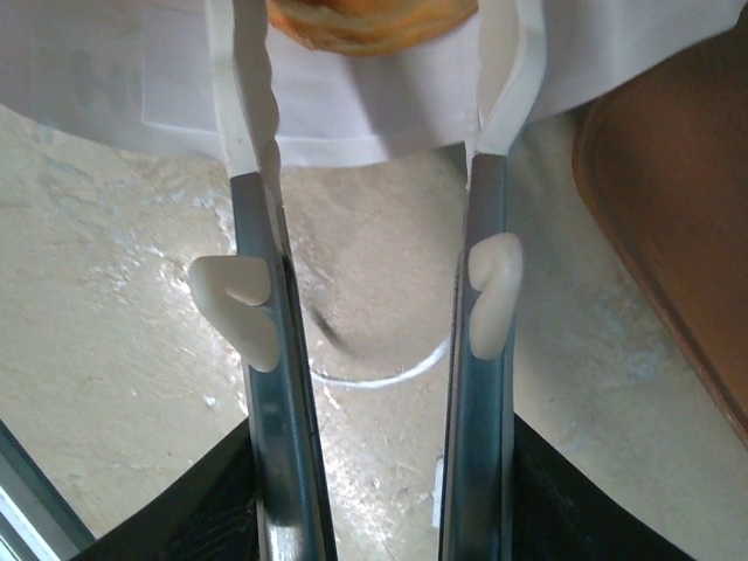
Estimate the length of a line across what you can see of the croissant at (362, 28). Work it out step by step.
Real size ≈ 6.5 cm
Edges: (276, 28), (455, 28)
Size in the image = 455 - 276 = 179 px
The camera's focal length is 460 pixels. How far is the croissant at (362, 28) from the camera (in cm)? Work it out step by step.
Depth = focal length * real size / size in the image = 460 * 6.5 / 179 = 16.7 cm
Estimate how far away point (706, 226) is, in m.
0.18
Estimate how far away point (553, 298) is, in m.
0.19
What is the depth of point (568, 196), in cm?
18.5
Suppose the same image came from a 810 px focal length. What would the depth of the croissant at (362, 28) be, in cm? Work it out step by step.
Depth = focal length * real size / size in the image = 810 * 6.5 / 179 = 29.4 cm
